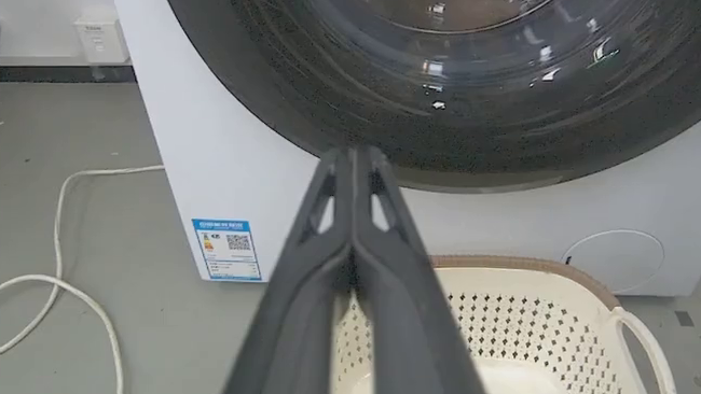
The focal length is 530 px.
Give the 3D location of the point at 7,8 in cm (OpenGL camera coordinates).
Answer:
(-74.0, 40.4, -108.9)

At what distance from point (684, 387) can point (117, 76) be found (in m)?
1.176

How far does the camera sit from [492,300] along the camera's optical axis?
581mm

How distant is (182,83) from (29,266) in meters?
0.477

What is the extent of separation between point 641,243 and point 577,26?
28.2 cm

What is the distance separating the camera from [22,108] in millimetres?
1130

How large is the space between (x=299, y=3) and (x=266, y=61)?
0.057 metres

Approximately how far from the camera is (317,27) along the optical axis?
17.61 inches

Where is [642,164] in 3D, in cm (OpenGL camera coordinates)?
(28.9, 3.2, -51.4)

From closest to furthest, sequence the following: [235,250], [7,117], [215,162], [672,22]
[672,22], [215,162], [235,250], [7,117]

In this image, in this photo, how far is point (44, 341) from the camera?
2.284 ft

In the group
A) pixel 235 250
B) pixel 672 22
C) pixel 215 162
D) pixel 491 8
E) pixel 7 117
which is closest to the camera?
pixel 672 22

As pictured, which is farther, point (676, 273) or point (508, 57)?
point (676, 273)

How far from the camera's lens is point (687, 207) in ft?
1.794

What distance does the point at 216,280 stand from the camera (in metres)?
0.708

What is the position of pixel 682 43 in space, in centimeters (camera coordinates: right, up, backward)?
(25.3, 11.6, -38.2)

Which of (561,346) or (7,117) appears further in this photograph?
(7,117)

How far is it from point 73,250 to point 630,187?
29.87 inches

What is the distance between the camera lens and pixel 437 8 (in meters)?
0.461

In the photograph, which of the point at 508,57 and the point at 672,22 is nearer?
the point at 672,22

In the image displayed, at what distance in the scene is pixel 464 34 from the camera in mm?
472

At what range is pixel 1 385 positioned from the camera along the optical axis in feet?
2.153

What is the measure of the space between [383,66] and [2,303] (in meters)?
0.637
